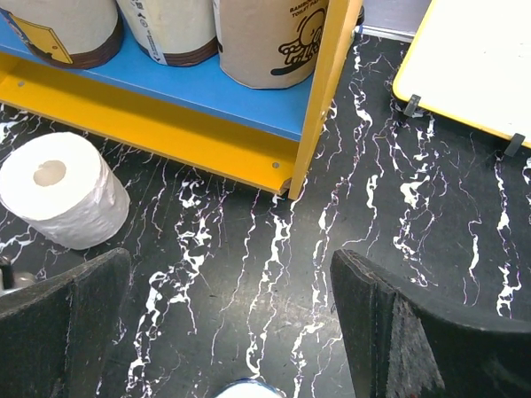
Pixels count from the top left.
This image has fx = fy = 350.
[request] Would you say the white roll seen at (56, 183) is left or right of the gripper?
A. right
B. left
[reply] B
[request] Left or right of the claw is the cream paper-wrapped roll seen at (72, 33)?
A. right
B. left
[reply] B
[request] Looking down the gripper's axis, how far ahead of the tips is the white roll seen at (56, 183)?
A. 18.6cm
B. 28.4cm
C. 43.3cm
D. 66.1cm
[reply] A
[request] I need the approach-axis distance from the fingertips to the cream paper-wrapped roll seen at (72, 33).
A. 44.1cm
B. 25.8cm
[reply] B
